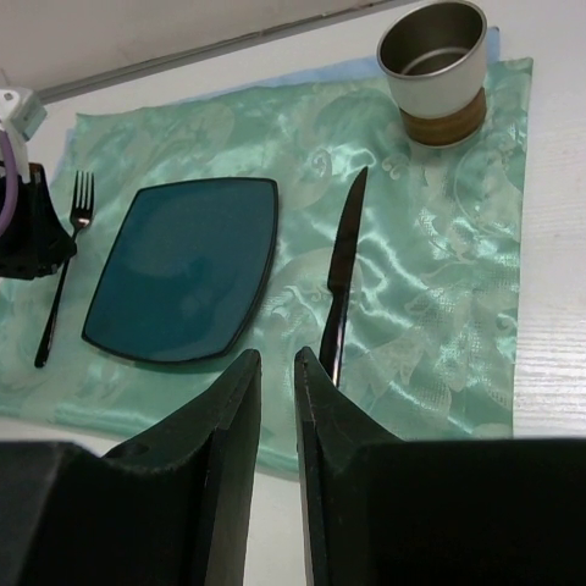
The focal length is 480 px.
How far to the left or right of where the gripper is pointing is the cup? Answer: right 4.7 inches
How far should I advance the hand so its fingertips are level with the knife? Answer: 7.7 inches
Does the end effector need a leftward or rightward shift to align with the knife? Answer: right
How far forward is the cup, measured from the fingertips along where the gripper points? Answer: 12.4 inches
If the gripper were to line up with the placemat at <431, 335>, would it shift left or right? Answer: right
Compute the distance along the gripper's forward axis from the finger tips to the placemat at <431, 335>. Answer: 4.3 inches
